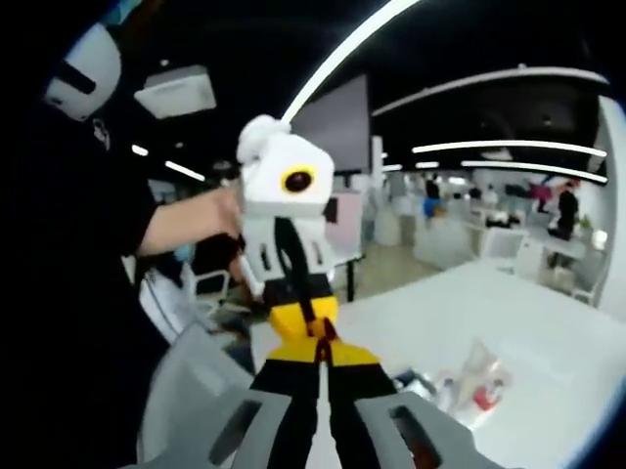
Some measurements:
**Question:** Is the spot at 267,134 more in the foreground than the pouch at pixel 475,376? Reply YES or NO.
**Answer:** YES

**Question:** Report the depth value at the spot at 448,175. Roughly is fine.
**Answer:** 4.2m

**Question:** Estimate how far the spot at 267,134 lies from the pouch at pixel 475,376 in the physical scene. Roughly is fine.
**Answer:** 0.4m

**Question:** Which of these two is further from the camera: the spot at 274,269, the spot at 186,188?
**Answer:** the spot at 186,188

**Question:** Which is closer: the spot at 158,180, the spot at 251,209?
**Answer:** the spot at 251,209

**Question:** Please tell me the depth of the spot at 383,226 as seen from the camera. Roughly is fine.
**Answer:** 3.7m

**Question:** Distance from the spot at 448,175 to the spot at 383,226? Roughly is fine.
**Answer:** 2.4m

